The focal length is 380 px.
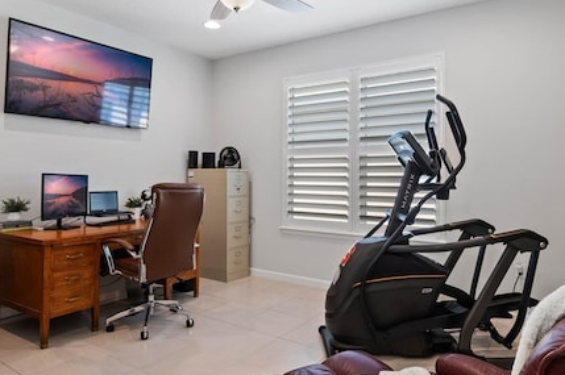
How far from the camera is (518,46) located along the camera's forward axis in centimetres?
318

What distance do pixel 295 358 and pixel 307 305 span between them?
1.09 meters

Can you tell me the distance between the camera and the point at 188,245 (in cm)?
342

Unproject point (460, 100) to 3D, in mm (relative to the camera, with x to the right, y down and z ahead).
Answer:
(1644, -803, 3453)

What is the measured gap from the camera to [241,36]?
430 centimetres

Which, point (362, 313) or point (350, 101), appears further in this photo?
point (350, 101)

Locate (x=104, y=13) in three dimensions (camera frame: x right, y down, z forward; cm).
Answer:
(-172, -169, 377)

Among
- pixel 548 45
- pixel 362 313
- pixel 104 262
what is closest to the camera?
pixel 362 313

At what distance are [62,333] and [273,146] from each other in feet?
9.12

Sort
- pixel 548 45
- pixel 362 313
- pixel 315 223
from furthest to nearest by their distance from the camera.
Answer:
pixel 315 223 > pixel 548 45 > pixel 362 313

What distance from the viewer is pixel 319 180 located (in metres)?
4.34

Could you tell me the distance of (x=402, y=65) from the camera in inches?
147

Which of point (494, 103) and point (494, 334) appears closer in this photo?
point (494, 334)

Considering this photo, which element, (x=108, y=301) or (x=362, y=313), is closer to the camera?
(x=362, y=313)

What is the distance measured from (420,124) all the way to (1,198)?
378cm

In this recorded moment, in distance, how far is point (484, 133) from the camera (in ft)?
11.0

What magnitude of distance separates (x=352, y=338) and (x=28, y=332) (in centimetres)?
255

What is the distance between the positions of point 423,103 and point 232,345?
8.94 ft

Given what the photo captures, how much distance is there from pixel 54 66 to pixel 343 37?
112 inches

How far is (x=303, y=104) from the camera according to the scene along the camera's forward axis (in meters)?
4.43

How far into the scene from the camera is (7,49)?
10.8ft

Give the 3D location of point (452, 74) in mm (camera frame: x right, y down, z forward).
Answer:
(1585, -1055, 3480)

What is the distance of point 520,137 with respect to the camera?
319 cm
